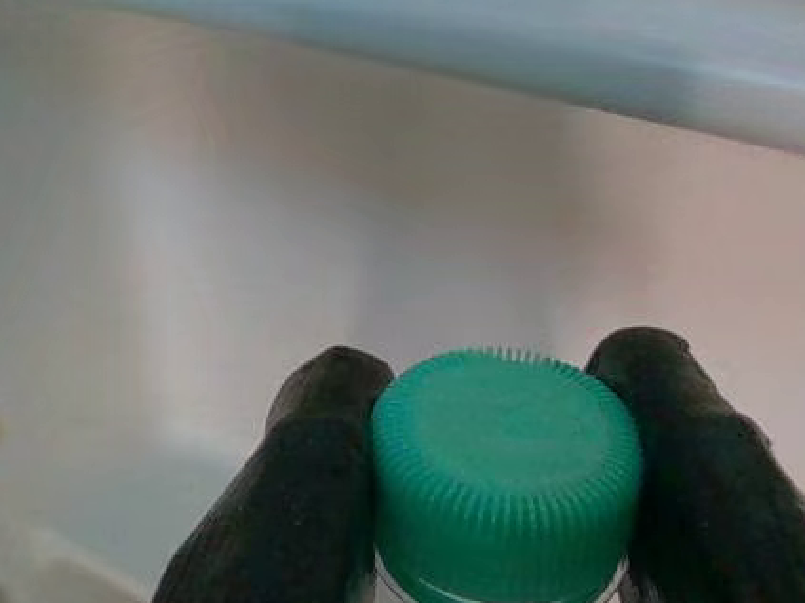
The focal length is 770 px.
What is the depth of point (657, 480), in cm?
7.4
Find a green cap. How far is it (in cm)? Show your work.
Pixel: (507, 453)
Edges: (379, 491), (636, 491)
Span in pixels = 636 − 379 = 257 px
True span ≈ 2.5 cm
Depth = focal length × true span / span in pixels = 770 × 2.5 / 257 = 7.5 cm
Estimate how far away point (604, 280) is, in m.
0.165
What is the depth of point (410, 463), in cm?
7.6
